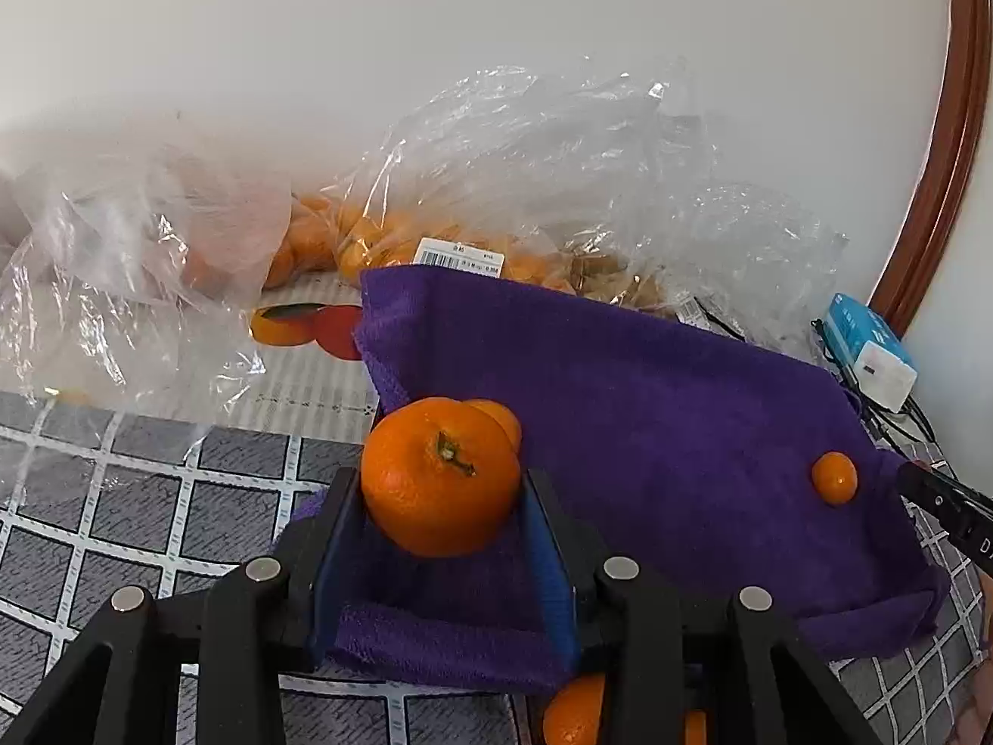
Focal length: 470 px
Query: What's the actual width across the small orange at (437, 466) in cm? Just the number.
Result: 4
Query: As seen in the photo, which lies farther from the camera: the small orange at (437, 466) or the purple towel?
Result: purple towel
